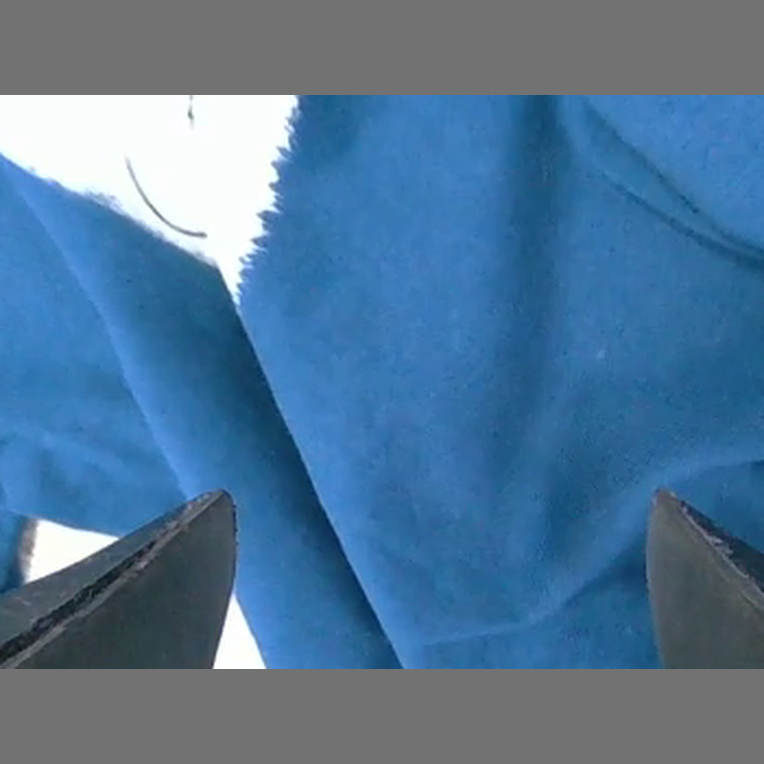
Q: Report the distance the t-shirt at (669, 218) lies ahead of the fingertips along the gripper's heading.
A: 6.9 cm
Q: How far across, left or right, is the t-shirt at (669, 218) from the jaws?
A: 4.8 cm to the right
